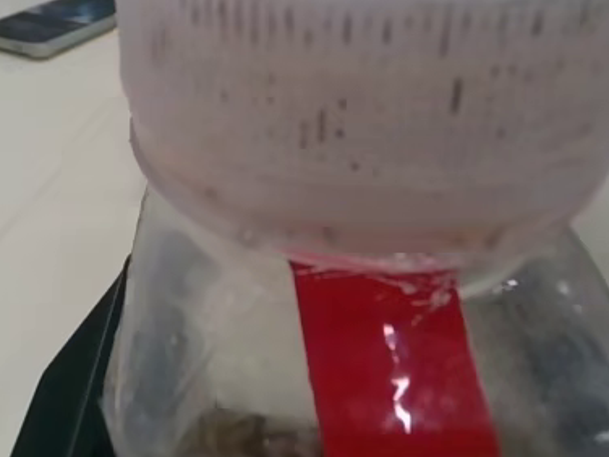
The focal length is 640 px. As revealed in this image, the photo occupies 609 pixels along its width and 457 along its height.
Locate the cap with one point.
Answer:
[394, 46]

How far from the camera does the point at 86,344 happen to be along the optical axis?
73mm

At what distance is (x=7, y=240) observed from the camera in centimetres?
28.0

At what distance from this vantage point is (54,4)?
1.686 ft

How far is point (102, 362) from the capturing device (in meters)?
0.071

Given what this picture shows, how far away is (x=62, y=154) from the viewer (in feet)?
1.113

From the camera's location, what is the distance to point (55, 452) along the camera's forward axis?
61 mm

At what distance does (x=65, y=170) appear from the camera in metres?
0.326

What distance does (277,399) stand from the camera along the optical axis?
0.077 metres
